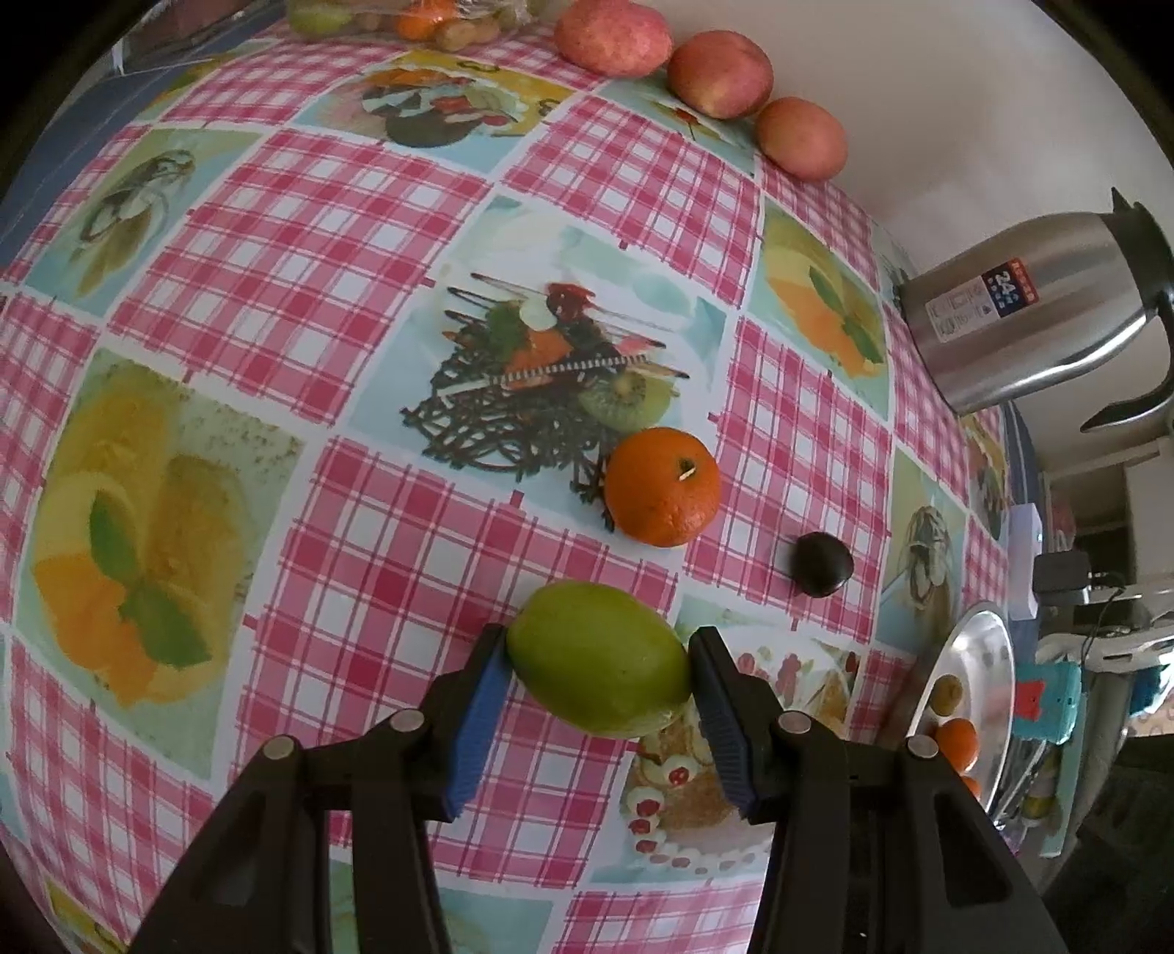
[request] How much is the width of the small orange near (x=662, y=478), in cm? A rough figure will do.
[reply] 4 centimeters
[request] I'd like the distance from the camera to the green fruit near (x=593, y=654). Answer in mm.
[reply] 101 millimeters
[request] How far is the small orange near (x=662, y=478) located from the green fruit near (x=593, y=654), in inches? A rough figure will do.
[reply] 2 inches
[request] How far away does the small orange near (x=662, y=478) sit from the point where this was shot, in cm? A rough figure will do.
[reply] 12 centimeters
